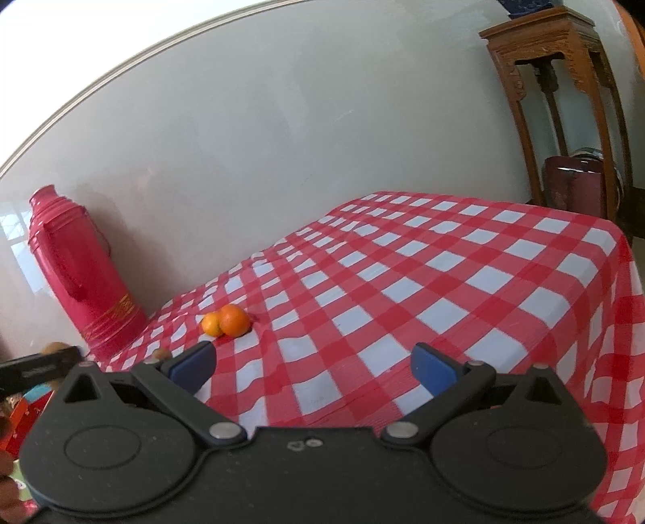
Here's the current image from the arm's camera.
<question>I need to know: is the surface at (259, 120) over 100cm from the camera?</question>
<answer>no</answer>
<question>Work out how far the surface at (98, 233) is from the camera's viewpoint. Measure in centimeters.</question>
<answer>50.1cm</answer>
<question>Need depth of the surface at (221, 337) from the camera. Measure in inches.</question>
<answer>13.7in</answer>
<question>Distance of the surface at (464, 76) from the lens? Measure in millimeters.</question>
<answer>652mm</answer>
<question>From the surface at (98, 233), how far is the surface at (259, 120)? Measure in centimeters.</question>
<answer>41.3cm</answer>
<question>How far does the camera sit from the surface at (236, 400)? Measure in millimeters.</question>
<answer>233mm</answer>
